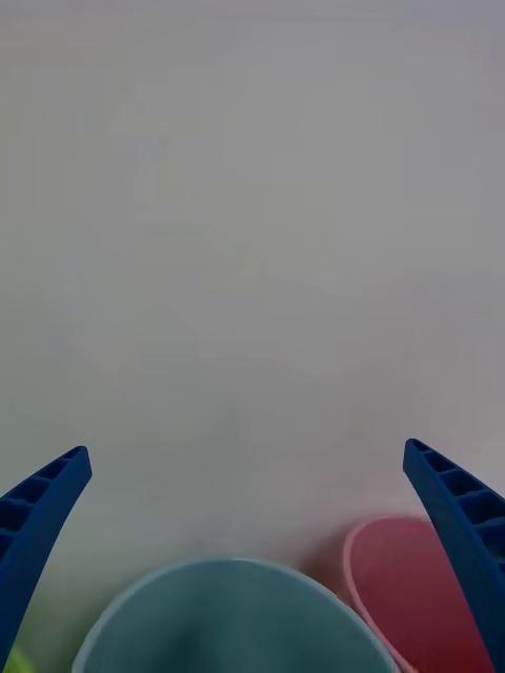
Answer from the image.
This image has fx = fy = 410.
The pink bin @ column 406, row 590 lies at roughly 34.8 centimeters from the camera.
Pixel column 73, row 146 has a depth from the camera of 20.0 centimeters.
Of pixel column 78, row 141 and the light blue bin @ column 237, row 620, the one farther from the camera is the light blue bin @ column 237, row 620.
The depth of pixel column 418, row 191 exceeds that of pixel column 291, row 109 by 4.3 centimeters.
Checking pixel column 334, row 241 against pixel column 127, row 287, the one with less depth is pixel column 127, row 287.
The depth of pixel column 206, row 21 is 20.8 centimeters.
